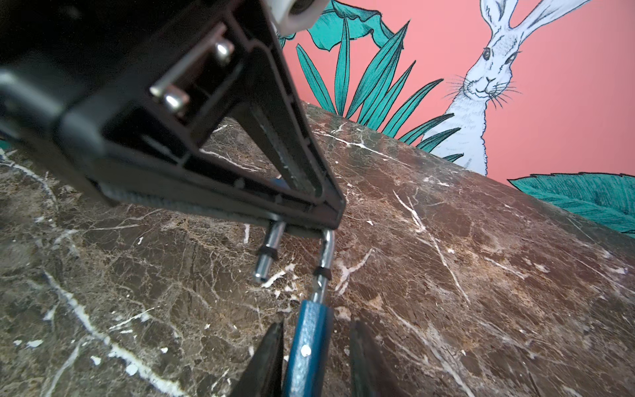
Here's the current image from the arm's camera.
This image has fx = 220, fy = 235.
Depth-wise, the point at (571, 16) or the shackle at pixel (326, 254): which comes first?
The shackle at pixel (326, 254)

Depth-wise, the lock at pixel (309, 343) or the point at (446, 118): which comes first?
The lock at pixel (309, 343)

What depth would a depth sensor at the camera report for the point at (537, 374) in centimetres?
Roughly 18.7 centimeters

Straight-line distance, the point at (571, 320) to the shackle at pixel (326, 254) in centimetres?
Roughly 30.0 centimeters

